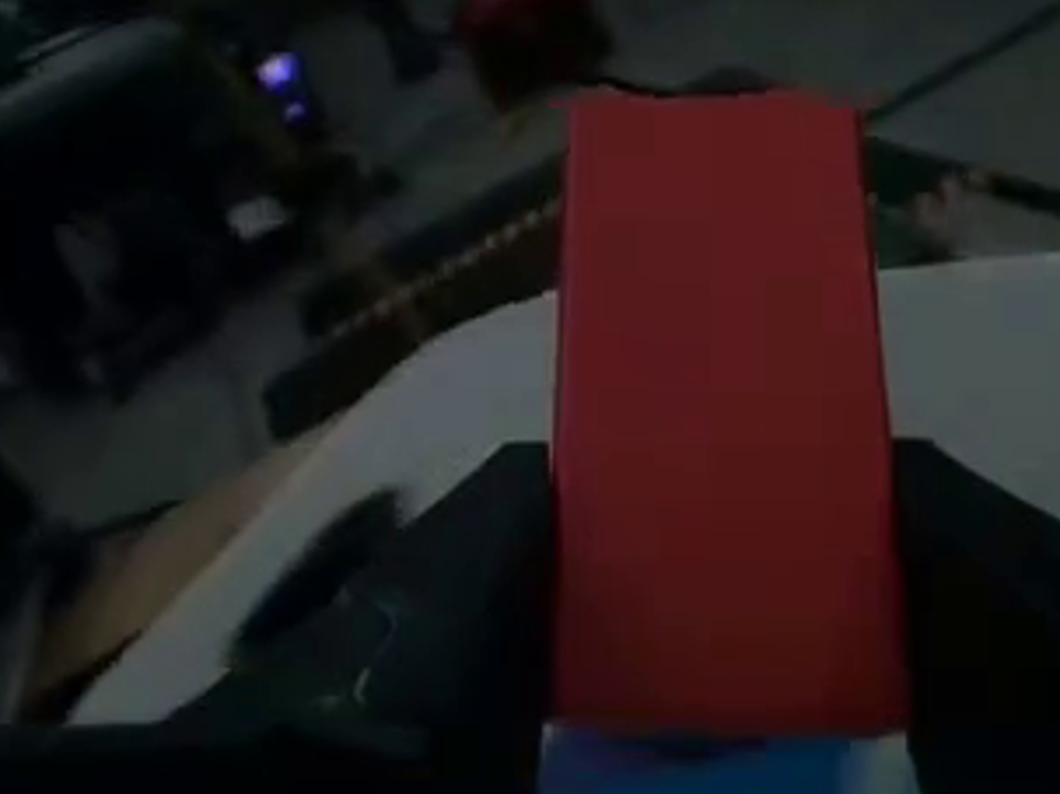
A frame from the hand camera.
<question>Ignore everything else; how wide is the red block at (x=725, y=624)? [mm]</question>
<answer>The breadth of the red block at (x=725, y=624) is about 28mm.</answer>
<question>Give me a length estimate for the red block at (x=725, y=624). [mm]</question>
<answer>At full length, the red block at (x=725, y=624) measures close to 57mm.</answer>
